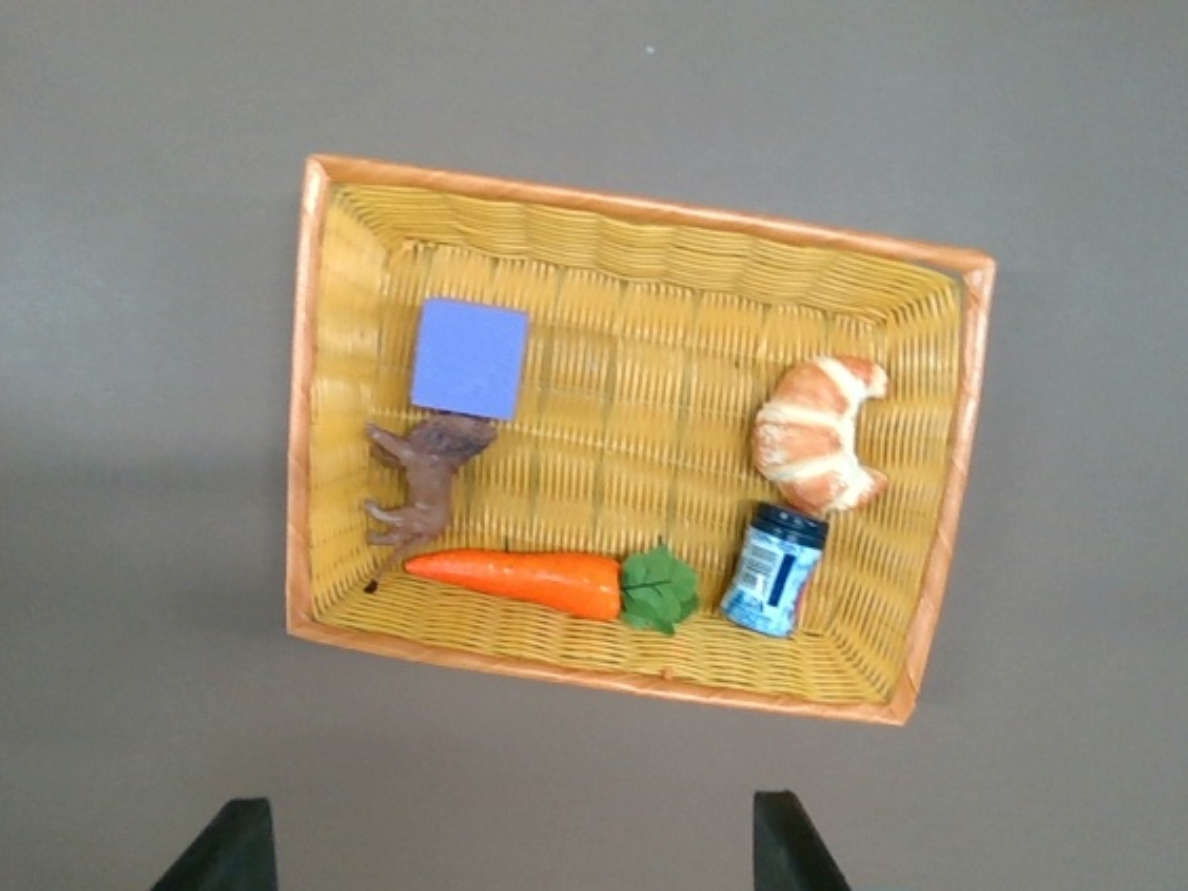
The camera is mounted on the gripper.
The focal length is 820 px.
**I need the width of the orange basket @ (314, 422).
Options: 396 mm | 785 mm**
396 mm

